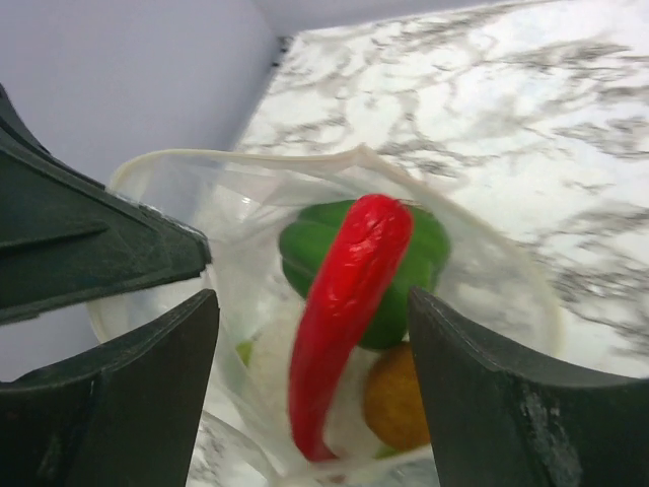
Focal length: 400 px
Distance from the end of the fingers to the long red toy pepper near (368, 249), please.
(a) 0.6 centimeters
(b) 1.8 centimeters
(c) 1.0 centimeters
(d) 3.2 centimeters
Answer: (d)
